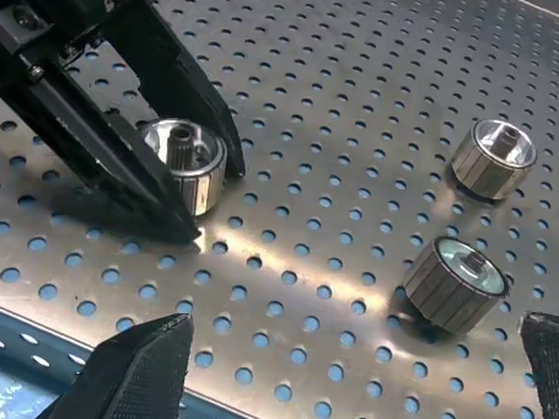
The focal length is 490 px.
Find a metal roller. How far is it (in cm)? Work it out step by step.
Position in the image: (452, 283)
Edges: (422, 251), (483, 316)
Apparent size = sqrt((483 - 422)^2 + (316 - 251)^2) = 89 px
True size: about 3.7 cm
Depth = focal length * true size / apparent size = 490 * 3.7 / 89 = 20.4 cm
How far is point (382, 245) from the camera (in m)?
0.241
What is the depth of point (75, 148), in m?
0.177
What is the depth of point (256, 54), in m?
0.304
